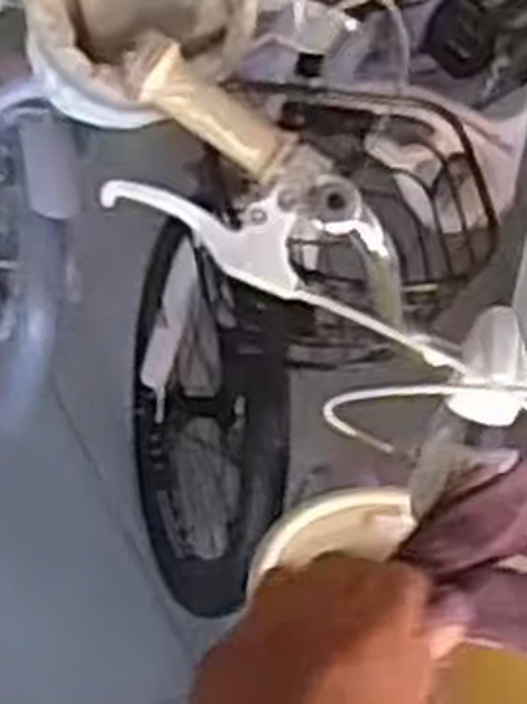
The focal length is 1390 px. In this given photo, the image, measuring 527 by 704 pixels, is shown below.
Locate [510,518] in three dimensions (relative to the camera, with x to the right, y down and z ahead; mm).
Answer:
(107, 72, 596)

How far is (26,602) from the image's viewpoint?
72.87 inches

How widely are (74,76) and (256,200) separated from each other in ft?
1.689

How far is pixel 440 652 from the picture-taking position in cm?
56.3

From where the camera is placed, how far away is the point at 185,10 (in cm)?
129.3

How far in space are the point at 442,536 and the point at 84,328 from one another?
3.523ft

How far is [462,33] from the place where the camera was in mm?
1579

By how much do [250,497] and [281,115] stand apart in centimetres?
37.3

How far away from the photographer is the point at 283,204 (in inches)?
30.31

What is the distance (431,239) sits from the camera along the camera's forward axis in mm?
1229

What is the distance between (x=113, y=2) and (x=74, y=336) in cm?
47.0

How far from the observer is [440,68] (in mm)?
1608

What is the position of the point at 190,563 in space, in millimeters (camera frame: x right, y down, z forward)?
(-80, 233, 1528)

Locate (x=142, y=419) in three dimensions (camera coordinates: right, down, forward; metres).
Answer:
(-0.139, 0.079, 1.620)

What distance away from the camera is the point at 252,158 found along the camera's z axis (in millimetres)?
774

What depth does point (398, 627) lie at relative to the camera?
517mm
